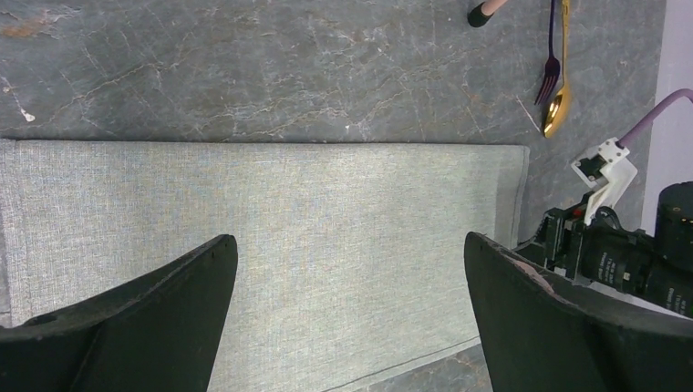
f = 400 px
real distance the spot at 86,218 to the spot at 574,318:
28.4 centimeters
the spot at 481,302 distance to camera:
12.7 centimeters
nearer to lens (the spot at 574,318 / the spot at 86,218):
The spot at 574,318
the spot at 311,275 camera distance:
35.6 centimeters
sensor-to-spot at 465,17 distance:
41.2 centimeters
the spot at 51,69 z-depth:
23.9 centimeters
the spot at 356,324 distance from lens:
39.1 centimeters
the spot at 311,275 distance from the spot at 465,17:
31.0 centimeters
